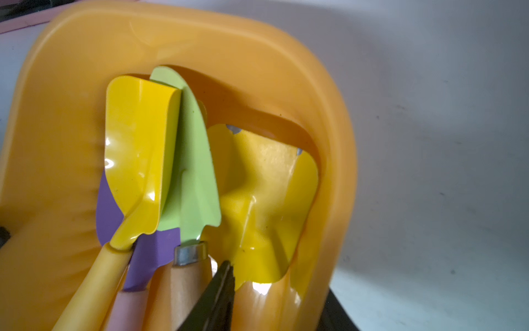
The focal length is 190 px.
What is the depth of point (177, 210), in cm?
11.1
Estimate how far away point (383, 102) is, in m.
0.110
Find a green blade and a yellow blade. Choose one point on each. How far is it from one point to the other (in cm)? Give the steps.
Green blade: pixel (194, 172), depth ≈ 10.4 cm
Yellow blade: pixel (137, 143), depth ≈ 10.9 cm
Offset in the image plane ≈ 3.9 cm
Depth offset = 10.9 − 10.4 = 0.5 cm
Straight-line distance = √(offset in the image plane² + depth offset²) = √(3.9² + 0.5²) = 3.9 cm
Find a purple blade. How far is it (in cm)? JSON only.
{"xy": [148, 255], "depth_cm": 11.9}
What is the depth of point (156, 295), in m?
0.130
